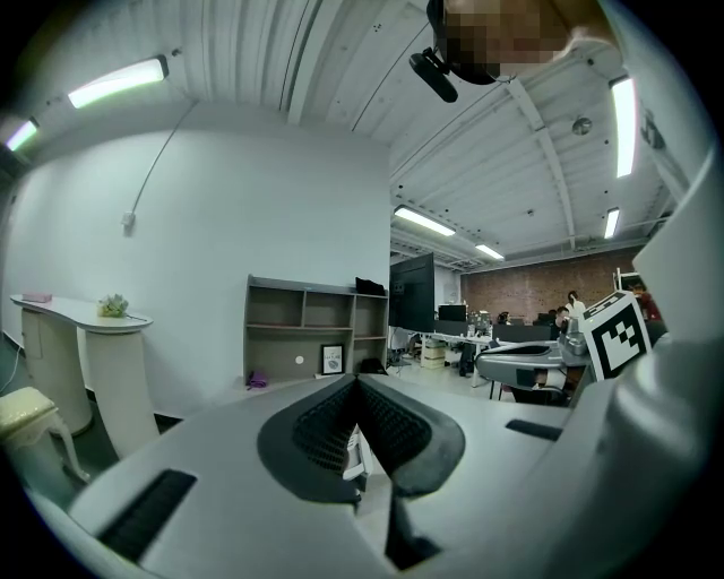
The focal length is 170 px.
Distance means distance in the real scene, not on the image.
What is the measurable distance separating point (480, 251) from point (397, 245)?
249.3cm

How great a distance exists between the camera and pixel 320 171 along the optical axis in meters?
1.154

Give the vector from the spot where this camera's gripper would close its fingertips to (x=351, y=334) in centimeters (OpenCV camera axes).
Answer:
(-6.0, 22.8, 94.5)

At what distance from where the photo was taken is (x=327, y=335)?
1097 millimetres

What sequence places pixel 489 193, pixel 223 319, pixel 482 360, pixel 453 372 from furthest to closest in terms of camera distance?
pixel 453 372 → pixel 489 193 → pixel 223 319 → pixel 482 360

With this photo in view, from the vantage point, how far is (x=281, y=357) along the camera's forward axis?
95.6 centimetres

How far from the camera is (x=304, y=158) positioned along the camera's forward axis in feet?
3.620

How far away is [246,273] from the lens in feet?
2.976

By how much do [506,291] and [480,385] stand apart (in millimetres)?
3624

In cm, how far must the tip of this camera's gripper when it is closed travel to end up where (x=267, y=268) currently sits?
104.2

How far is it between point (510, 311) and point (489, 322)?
2.891m

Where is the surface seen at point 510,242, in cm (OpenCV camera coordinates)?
(396.6, -124.1, 353.5)

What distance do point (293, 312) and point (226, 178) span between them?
1.029 metres

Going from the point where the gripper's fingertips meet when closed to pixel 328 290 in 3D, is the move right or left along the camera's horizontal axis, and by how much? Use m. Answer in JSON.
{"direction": "left", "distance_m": 0.213}

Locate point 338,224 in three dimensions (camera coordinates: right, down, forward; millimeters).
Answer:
(-150, -476, 1190)

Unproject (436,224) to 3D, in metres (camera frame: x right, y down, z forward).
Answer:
(1.171, -1.002, 2.392)

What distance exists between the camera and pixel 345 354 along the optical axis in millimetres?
1099

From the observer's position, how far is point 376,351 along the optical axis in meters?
1.230

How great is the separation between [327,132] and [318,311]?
157.6cm

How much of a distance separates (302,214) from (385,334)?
101.2cm

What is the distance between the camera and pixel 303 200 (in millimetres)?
1085

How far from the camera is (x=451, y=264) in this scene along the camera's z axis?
476.3 centimetres

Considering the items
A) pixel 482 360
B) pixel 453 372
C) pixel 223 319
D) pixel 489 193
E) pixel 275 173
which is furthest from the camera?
pixel 453 372

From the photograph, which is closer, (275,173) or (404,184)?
(275,173)

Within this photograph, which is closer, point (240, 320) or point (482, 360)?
point (482, 360)

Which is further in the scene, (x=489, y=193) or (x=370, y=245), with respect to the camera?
(x=489, y=193)

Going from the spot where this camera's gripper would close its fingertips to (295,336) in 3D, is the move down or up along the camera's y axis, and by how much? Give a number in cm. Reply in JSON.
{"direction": "down", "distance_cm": 23.8}
